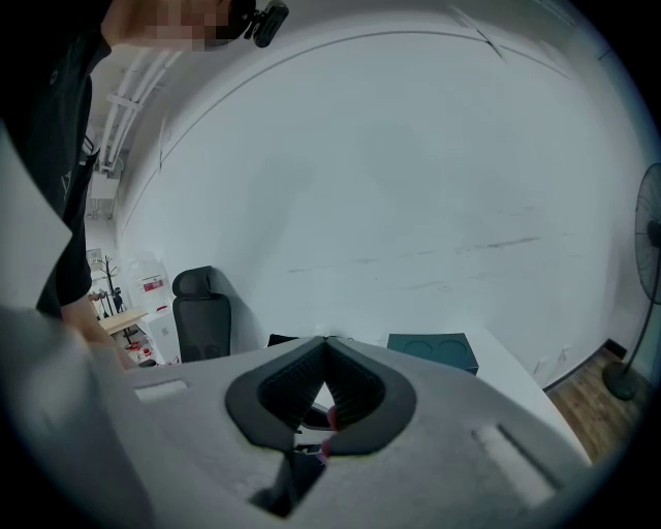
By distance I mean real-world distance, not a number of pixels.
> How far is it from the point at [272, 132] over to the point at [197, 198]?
58.5 cm
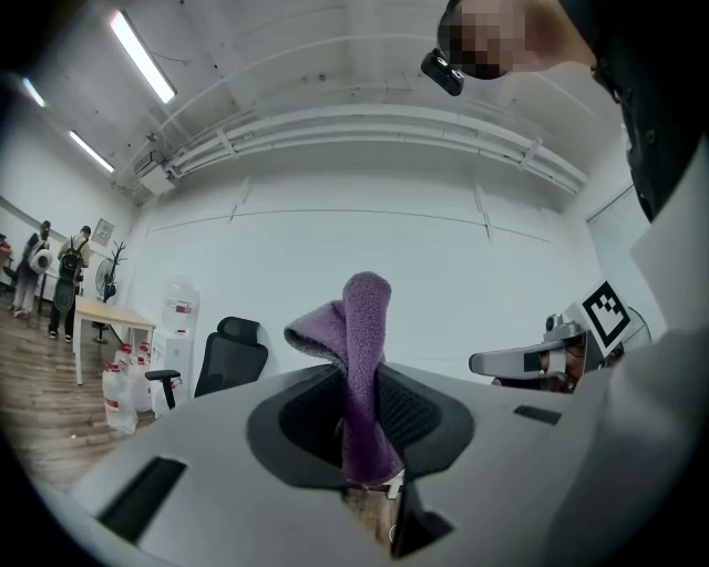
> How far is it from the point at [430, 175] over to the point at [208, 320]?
249.5 cm
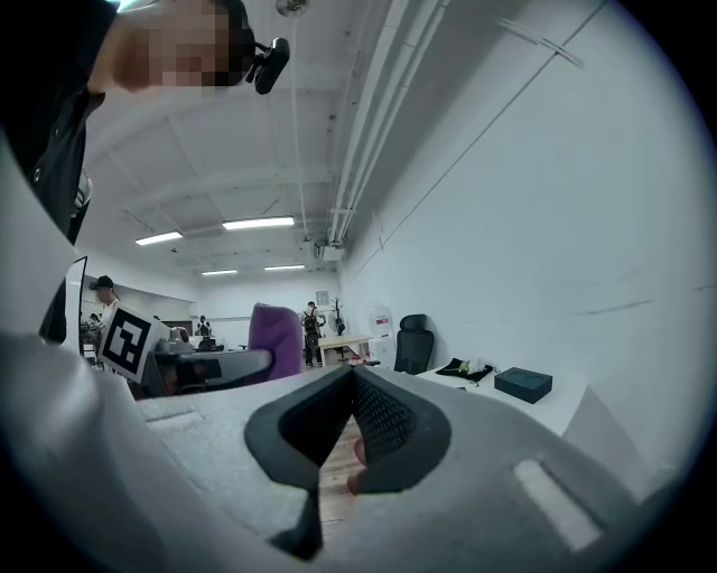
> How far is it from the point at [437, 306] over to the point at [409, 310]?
50.0 cm
